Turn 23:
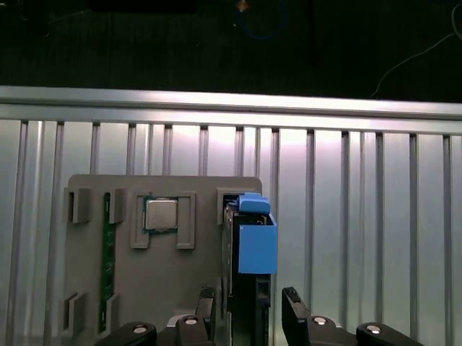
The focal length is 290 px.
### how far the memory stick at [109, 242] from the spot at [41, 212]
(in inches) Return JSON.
{"result_in": 3.5}

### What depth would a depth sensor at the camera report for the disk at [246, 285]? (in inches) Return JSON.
{"result_in": 6.1}

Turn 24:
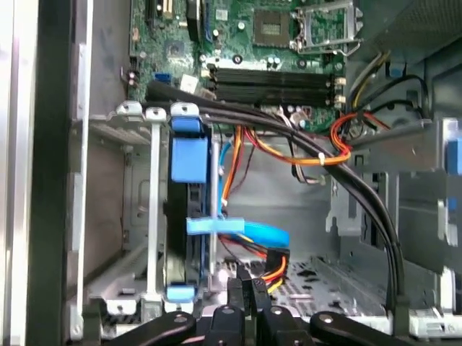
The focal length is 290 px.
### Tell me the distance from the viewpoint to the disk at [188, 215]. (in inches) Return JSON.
{"result_in": 7.2}

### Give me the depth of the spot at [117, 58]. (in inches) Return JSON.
{"result_in": 11.1}

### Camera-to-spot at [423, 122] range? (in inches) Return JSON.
{"result_in": 7.8}

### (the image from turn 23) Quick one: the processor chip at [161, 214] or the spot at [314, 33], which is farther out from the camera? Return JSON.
{"result": "spot at [314, 33]"}

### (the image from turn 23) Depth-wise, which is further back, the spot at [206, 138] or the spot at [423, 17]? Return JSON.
{"result": "spot at [423, 17]"}

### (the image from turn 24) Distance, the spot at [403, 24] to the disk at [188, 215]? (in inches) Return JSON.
{"result_in": 10.4}

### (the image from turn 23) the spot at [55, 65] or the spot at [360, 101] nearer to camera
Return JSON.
{"result": "spot at [360, 101]"}

